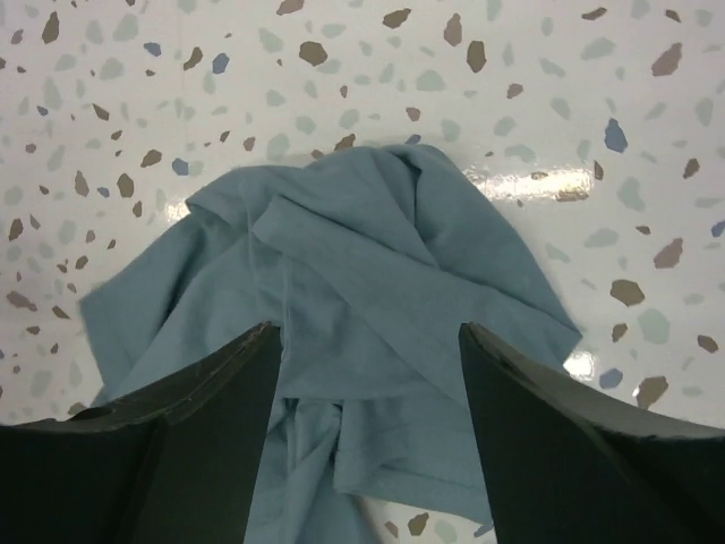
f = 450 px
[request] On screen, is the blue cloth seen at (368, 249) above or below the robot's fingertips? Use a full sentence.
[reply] In the photo, the blue cloth seen at (368, 249) is above the robot's fingertips.
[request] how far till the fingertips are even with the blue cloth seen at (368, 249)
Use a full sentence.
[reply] The along-axis distance from the fingertips to the blue cloth seen at (368, 249) works out to 93 mm.
